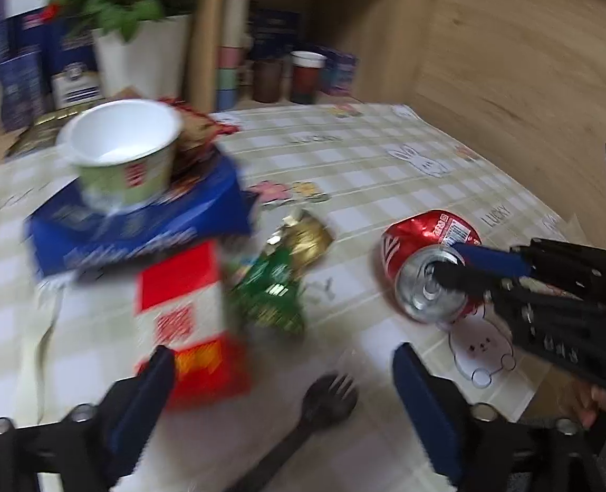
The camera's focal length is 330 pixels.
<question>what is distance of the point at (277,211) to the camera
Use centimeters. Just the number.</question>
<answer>30.6</answer>
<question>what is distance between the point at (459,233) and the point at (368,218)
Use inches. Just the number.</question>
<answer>4.0</answer>
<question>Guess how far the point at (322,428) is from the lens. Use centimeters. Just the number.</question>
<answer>16.4</answer>
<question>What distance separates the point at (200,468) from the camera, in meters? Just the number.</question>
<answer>0.134</answer>
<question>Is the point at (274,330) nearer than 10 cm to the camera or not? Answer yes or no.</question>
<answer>no</answer>
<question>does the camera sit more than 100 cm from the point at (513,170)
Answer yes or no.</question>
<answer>no</answer>
